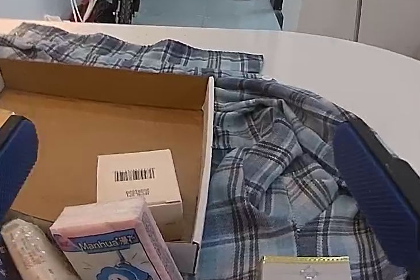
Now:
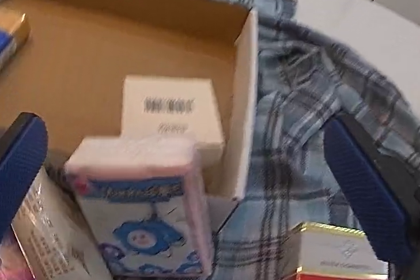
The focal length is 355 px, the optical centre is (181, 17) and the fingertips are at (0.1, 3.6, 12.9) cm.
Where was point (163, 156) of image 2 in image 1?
[118, 214]
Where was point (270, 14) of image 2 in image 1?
[235, 75]
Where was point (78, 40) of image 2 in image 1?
[61, 127]
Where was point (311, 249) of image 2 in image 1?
[273, 278]
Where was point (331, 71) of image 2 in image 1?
[293, 118]
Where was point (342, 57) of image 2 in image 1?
[301, 104]
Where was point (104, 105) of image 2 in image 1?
[84, 179]
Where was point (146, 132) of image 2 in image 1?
[116, 197]
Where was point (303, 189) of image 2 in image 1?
[269, 228]
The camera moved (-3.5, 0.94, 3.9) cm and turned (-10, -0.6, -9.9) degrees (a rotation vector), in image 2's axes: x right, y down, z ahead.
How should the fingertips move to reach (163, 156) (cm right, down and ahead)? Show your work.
Same point in image 1: (118, 214)
Lens distortion: too large to triangulate
Depth by eye ~ 12.3 cm
Right of the camera ~ -0.7 cm
Down from the camera ~ 5.1 cm
From the fingertips = (right, down, depth) - fingertips = (-0.7, 5.1, 12.3) - (0.1, 3.6, 12.9) = (-0.8, 1.5, -0.6) cm
Would the fingertips close on that exact spot? maybe
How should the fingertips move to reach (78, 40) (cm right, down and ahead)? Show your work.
Same point in image 1: (61, 127)
Lens distortion: too large to triangulate
Depth by eye ~ 28.9 cm
Right of the camera ~ -8.7 cm
Down from the camera ~ 2.0 cm
From the fingertips = (right, down, depth) - fingertips = (-8.7, 2.0, 28.9) - (0.1, 3.6, 12.9) = (-8.8, -1.6, 16.0) cm
Would the fingertips close on that exact spot? no
